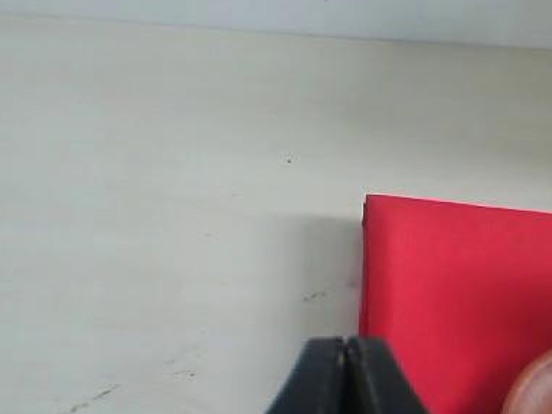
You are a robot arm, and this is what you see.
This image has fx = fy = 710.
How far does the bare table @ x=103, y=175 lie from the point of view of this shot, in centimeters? Somewhere near 48.2 cm.
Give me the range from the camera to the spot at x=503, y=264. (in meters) 0.380 m or so.
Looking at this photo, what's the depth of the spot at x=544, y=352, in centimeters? The spot at x=544, y=352 sits about 33.4 cm away.
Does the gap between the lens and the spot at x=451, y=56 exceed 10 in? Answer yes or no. Yes.
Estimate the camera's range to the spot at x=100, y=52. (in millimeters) 639 mm or so.
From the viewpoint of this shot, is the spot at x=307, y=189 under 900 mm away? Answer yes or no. Yes.
